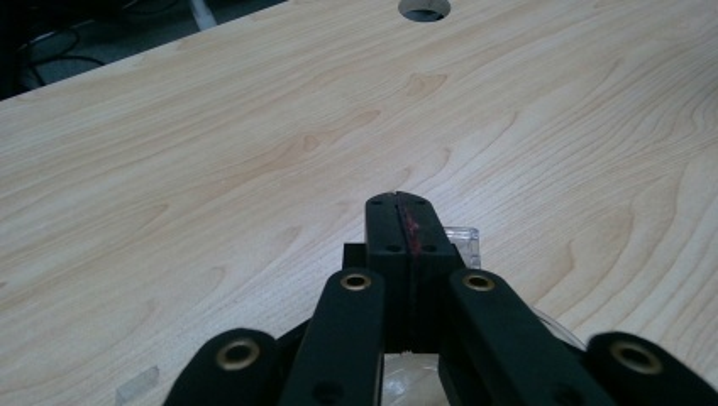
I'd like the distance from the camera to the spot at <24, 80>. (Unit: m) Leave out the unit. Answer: 1.26
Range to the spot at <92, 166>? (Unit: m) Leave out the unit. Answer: 0.26
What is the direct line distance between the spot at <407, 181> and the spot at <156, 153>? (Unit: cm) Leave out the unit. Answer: 18
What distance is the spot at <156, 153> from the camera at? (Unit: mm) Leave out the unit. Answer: 265
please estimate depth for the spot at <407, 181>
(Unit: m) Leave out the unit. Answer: 0.24
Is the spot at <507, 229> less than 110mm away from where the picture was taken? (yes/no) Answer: no
